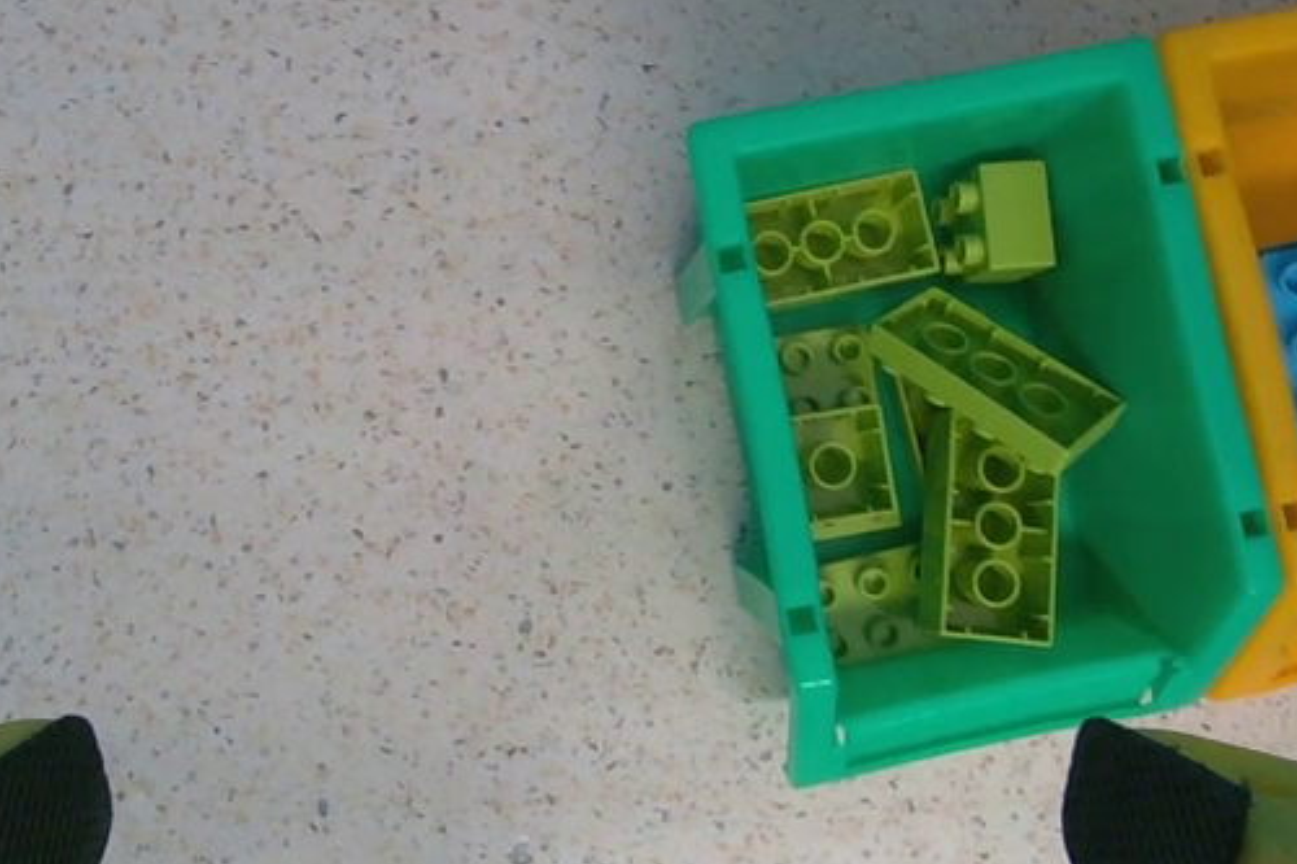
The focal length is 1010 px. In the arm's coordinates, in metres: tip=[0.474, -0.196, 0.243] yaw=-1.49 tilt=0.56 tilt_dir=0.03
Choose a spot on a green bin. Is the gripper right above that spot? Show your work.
Green bin: pixel (1194, 489)
Where the gripper would land: (563, 575)
Gap right in the image ≈ 0.158 m
Gap up in the image ≈ 0.027 m
Image right, in the arm's axes = (cos(yaw), sin(yaw)) = (cos(-1.49), sin(-1.49)) = (0.081, -0.997)
Image up, in the arm's axes = (-sin(yaw), cos(yaw)) = (0.997, 0.081)
Move = gap right · image right + gap up · image up = 0.158 · (0.081, -0.997) + 0.027 · (0.997, 0.081) = (0.040, -0.155) m
Goal = tip + move = (0.474, -0.196) + (0.040, -0.155) = (0.514, -0.351) m
Distance to move = √(0.040² + (-0.155)²) = 0.160 m
Lined up (within 0.02 m)? 0.160 ≥ 0.02, so no
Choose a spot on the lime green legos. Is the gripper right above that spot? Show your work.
Lime green legos: pixel (961, 489)
Where the gripper would land: (563, 575)
Gap right in the image ≈ 0.115 m
Gap up in the image ≈ 0.028 m
Image right, in the arm's axes = (cos(yaw), sin(yaw)) = (cos(-1.49), sin(-1.49)) = (0.081, -0.997)
Image up, in the arm's axes = (-sin(yaw), cos(yaw)) = (0.997, 0.081)
Move = gap right · image right + gap up · image up = 0.115 · (0.081, -0.997) + 0.028 · (0.997, 0.081) = (0.037, -0.112) m
Goal = tip + move = (0.474, -0.196) + (0.037, -0.112) = (0.511, -0.308) m
Distance to move = √(0.037² + (-0.112)²) = 0.118 m
Lined up (within 0.02 m)? 0.118 ≥ 0.02, so no
